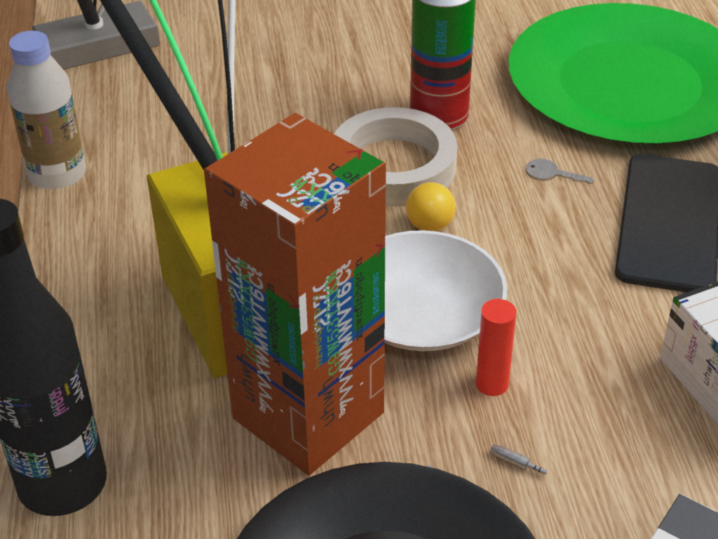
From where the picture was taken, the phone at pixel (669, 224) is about 101.9 cm away.
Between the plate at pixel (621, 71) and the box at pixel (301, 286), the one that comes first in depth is the box.
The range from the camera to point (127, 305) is 96.7 cm.
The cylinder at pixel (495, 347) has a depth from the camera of 86.3 cm.
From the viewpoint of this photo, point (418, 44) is 107.1 cm away.
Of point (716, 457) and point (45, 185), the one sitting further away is point (45, 185).
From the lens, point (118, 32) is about 120.3 cm away.
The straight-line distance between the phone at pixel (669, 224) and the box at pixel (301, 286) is 40.7 cm.
